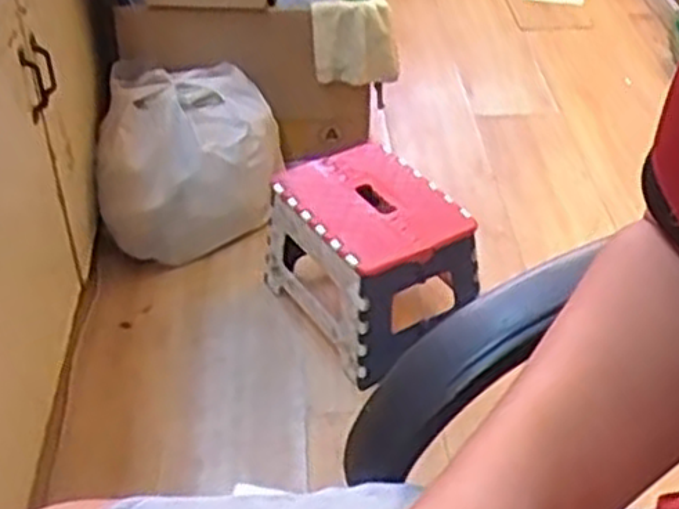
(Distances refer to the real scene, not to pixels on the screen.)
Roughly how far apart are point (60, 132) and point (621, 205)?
102.3cm

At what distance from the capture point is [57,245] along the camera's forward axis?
134.4cm

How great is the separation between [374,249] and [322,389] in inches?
8.39

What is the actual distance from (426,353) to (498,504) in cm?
22.4

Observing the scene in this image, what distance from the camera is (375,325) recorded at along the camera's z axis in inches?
52.41

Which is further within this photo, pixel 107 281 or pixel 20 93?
pixel 107 281

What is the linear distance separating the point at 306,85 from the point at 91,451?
28.98 inches

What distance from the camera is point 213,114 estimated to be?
157.1 cm

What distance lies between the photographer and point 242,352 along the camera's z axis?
1449mm

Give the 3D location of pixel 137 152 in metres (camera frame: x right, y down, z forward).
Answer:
(-0.314, -0.159, 1.507)

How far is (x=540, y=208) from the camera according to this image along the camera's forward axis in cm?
171.0

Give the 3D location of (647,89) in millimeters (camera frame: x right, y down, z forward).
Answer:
(678, -364, 2025)

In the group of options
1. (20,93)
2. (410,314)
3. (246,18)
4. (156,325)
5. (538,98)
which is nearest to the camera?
(20,93)

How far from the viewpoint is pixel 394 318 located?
1344 mm

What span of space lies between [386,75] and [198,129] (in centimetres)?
35.8

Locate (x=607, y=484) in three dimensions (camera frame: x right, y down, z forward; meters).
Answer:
(0.104, 0.090, 0.363)

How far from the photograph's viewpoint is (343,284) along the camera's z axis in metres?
1.341

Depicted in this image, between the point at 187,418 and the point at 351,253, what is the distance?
32.6cm

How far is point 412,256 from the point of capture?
129.6 centimetres

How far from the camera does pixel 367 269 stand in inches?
50.06

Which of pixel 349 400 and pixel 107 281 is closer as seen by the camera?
pixel 349 400

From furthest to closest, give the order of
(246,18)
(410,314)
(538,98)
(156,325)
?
(538,98), (246,18), (156,325), (410,314)
